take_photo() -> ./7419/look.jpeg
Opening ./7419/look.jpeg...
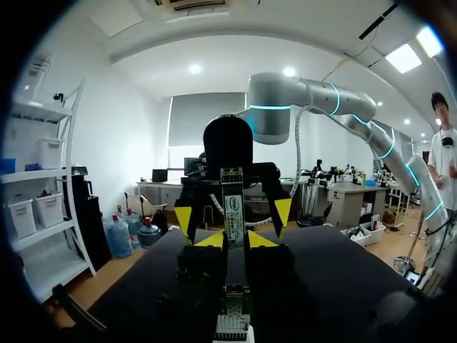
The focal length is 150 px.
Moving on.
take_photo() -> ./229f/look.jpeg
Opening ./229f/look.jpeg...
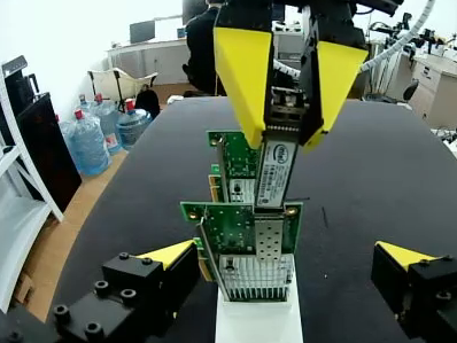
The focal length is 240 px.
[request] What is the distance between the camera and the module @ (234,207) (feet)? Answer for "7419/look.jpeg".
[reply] about 0.3 ft
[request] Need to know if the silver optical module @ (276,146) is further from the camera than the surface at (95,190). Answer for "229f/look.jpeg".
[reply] no
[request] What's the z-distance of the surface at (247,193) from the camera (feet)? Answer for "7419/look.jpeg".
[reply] about 9.3 ft
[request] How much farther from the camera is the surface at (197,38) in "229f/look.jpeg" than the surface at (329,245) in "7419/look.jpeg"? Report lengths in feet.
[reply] 3.8 ft
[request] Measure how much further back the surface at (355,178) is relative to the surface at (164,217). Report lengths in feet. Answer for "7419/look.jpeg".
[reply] about 1.1 ft
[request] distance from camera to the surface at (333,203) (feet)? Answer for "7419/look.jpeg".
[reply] about 5.3 ft
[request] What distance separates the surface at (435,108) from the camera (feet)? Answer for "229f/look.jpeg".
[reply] about 4.3 ft
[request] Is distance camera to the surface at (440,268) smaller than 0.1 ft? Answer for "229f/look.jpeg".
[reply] no
